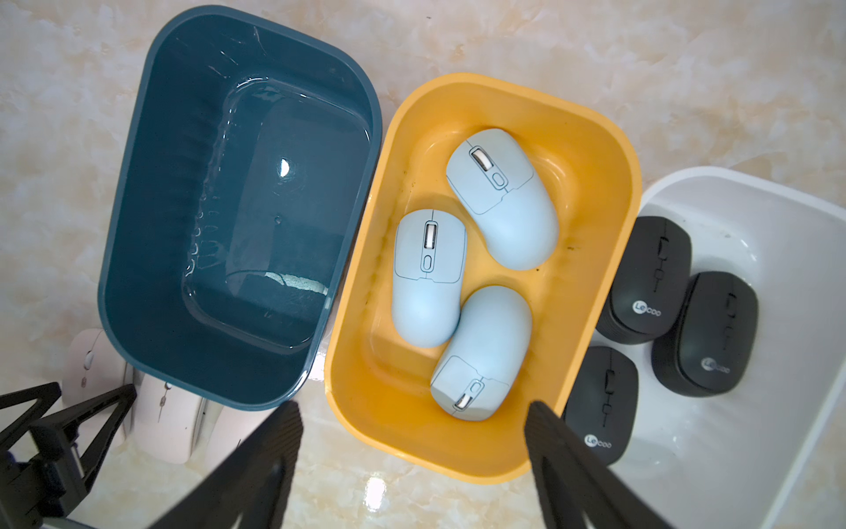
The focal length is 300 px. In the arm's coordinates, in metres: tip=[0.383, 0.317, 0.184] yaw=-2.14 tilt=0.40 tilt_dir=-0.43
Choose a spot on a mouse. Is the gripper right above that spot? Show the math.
Mouse: at (491, 175)
Spot straight below the gripper: (426, 315)
Error right in the image ≈ 0.047 m
Error up in the image ≈ 0.098 m
Image right, in the arm's axes = (cos(yaw), sin(yaw)) = (cos(-2.14), sin(-2.14)) = (-0.539, -0.842)
Image up, in the arm's axes = (-sin(yaw), cos(yaw)) = (0.842, -0.539)
Move = error right × image right + error up × image up = 0.047 × (-0.539, -0.842) + 0.098 × (0.842, -0.539) = (0.057, -0.092) m
New position = tip + move = (0.383, 0.317) + (0.057, -0.092) = (0.440, 0.225) m
Length of the move = √(0.057² + (-0.092)²) = 0.108 m
Lined up (within 0.02 m)? 0.108 ≥ 0.02, so no
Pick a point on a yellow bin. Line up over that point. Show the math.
Yellow bin: at (577, 147)
Spot straight below the gripper: (426, 315)
Error right in the image ≈ 0.106 m
Error up in the image ≈ 0.116 m
Image right, in the arm's axes = (cos(yaw), sin(yaw)) = (cos(-2.14), sin(-2.14)) = (-0.539, -0.842)
Image up, in the arm's axes = (-sin(yaw), cos(yaw)) = (0.842, -0.539)
Move = error right × image right + error up × image up = 0.106 × (-0.539, -0.842) + 0.116 × (0.842, -0.539) = (0.041, -0.152) m
New position = tip + move = (0.383, 0.317) + (0.041, -0.152) = (0.424, 0.165) m
Length of the move = √(0.041² + (-0.152)²) = 0.157 m
Lined up already (within 0.02 m)? 0.157 ≥ 0.02, so no
